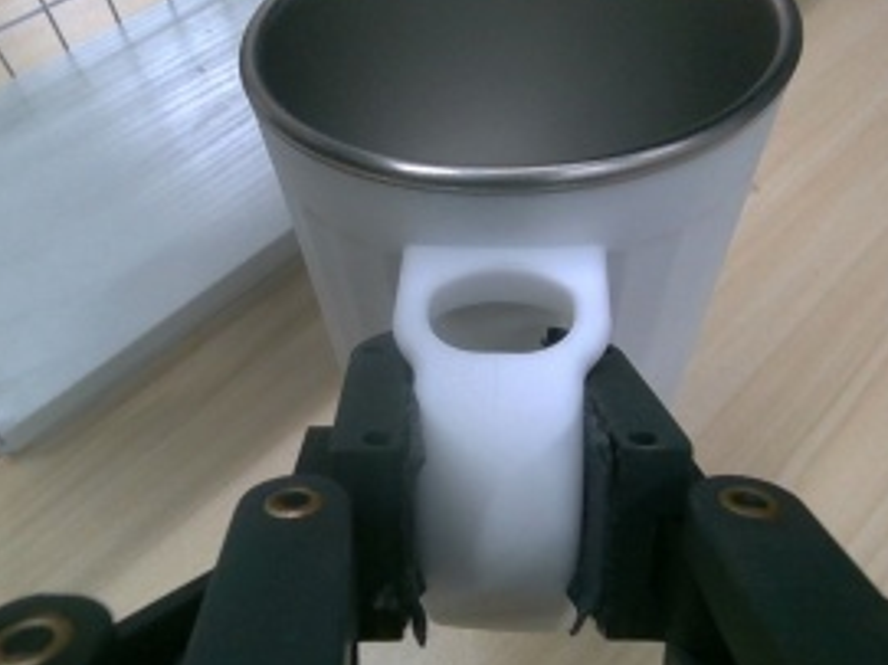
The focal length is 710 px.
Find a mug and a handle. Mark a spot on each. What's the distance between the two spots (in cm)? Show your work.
Mug: at (512, 191), depth: about 9.1 cm
Handle: at (483, 303), depth: about 10.7 cm
Difference across the image: about 1.3 cm
Depth difference = 10.7 - 9.1 = 1.6 cm
Distance = sqrt(difference across the image^2 + depth difference^2) = sqrt(1.3^2 + 1.6^2) = 2.1 cm
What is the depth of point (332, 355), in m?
0.225
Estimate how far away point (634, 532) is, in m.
0.076
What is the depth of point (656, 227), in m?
0.098
